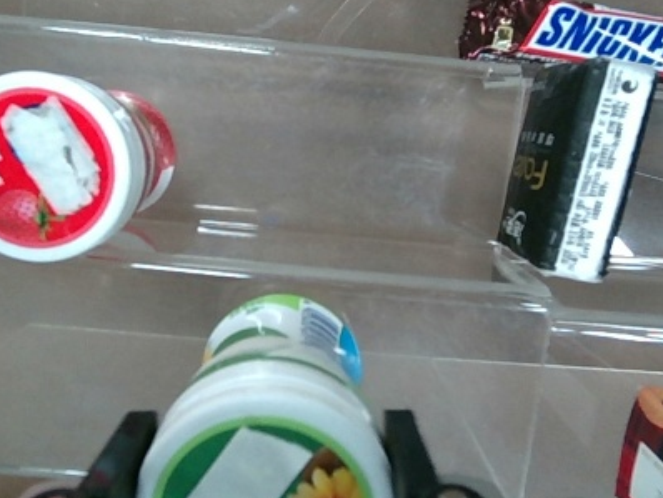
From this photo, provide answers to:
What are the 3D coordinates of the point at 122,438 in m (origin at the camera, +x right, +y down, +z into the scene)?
(-0.043, 0.039, 0.133)

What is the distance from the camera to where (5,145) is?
0.577 ft

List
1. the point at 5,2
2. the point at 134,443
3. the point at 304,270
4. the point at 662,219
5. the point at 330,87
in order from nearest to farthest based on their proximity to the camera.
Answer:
the point at 134,443, the point at 304,270, the point at 330,87, the point at 5,2, the point at 662,219

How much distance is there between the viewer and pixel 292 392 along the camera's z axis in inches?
5.21

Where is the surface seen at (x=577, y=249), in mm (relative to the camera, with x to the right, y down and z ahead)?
(84, 0, 224)

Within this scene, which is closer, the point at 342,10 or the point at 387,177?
the point at 387,177

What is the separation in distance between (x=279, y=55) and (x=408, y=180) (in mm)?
76

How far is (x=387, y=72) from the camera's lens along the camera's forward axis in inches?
10.47

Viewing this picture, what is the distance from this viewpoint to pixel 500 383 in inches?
8.80

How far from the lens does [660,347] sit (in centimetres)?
22.4

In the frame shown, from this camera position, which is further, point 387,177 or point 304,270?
point 387,177

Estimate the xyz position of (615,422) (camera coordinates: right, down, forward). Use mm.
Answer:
(99, 60, 228)

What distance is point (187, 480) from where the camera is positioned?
12.9 centimetres

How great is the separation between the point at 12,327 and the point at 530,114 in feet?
0.666

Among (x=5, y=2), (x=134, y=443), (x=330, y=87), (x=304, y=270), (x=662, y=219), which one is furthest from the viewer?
(x=662, y=219)

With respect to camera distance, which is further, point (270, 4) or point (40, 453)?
point (270, 4)

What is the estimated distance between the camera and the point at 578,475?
23.1 centimetres

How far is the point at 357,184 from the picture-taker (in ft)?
0.904

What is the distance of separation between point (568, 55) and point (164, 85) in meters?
0.189

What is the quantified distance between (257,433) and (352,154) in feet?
0.543

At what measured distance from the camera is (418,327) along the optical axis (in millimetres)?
218

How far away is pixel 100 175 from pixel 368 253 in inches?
4.91

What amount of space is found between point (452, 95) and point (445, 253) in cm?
6.8
